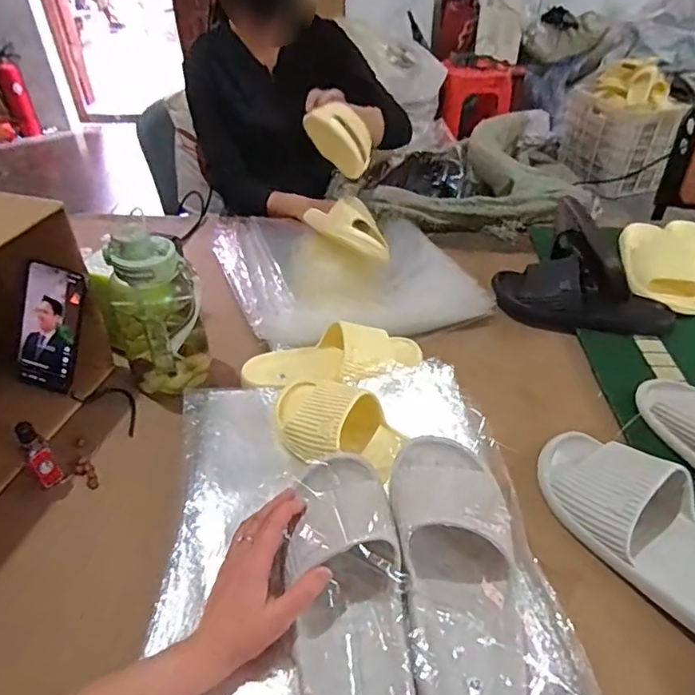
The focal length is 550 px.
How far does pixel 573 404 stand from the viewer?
27.81 inches

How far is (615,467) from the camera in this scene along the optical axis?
1.901ft

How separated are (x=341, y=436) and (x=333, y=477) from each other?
0.188 ft

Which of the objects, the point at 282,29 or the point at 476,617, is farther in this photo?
the point at 282,29

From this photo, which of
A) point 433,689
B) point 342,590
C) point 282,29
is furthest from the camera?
point 282,29

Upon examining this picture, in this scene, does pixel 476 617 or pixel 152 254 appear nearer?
pixel 476 617

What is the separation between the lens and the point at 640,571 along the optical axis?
1.717 feet

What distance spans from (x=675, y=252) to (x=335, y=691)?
0.860 metres

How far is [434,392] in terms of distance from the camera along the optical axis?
692 mm

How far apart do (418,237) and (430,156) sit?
259 millimetres

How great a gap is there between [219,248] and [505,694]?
2.703 feet

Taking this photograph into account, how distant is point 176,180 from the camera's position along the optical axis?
4.994ft

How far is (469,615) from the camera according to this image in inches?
18.01

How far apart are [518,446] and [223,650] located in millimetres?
408

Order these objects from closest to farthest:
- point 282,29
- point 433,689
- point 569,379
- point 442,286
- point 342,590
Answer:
point 433,689
point 342,590
point 569,379
point 442,286
point 282,29

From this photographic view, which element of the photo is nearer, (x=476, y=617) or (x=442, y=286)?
(x=476, y=617)

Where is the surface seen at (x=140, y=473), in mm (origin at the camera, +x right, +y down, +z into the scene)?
(-264, 162, 698)

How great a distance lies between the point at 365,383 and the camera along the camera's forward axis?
0.711 metres

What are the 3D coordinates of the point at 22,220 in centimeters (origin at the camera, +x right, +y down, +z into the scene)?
(-33.1, -12.8, 57.3)

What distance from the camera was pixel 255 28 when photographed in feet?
3.754

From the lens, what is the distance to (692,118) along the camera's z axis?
1.456 metres

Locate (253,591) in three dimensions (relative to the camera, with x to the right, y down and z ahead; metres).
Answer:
(-0.080, 0.209, 0.458)

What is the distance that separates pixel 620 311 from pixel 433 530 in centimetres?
51.6
